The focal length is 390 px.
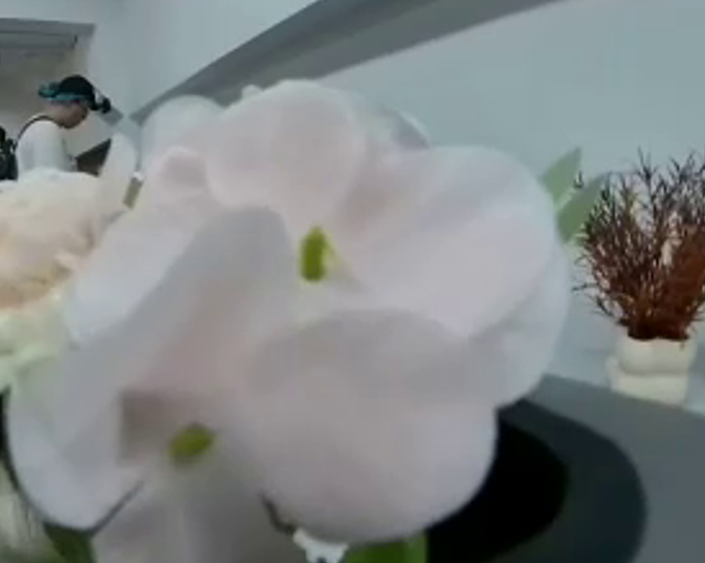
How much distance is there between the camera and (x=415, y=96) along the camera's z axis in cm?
92.7

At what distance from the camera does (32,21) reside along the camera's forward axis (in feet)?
4.70

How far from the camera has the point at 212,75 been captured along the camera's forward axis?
1353 mm

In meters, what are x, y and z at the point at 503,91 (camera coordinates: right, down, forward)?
(0.341, -0.377, 0.792)

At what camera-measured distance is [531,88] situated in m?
0.75

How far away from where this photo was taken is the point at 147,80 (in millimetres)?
1671

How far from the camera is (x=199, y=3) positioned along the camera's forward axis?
3.905ft

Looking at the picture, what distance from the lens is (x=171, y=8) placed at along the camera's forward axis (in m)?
1.35

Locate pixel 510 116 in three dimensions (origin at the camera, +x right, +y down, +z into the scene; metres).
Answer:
(0.349, -0.321, 0.800)

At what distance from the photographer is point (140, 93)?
178.2cm

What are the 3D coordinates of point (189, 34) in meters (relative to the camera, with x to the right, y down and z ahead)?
(-0.631, -1.019, 1.299)

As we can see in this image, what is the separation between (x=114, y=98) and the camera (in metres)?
1.94
